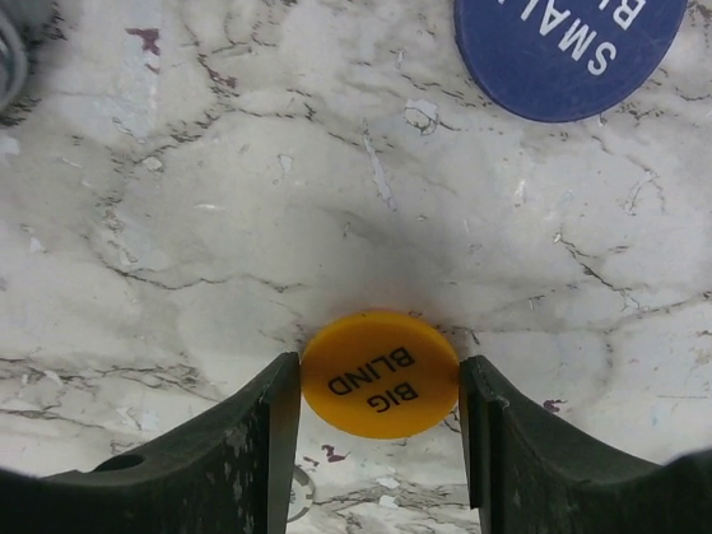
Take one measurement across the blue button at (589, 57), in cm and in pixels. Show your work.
True size ≈ 4.3 cm
Opposite edges: (462, 57), (662, 57)
Size in pixels = 662 - 462 = 200 px
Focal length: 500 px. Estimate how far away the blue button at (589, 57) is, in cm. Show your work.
Distance = focal length * true size / size in pixels = 500 * 4.3 / 200 = 10.8 cm
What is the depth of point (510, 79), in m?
0.109
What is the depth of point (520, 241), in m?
0.135
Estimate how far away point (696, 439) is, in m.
0.178
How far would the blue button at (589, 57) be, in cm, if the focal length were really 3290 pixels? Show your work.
Distance = focal length * true size / size in pixels = 3290 * 4.3 / 200 = 70.7 cm
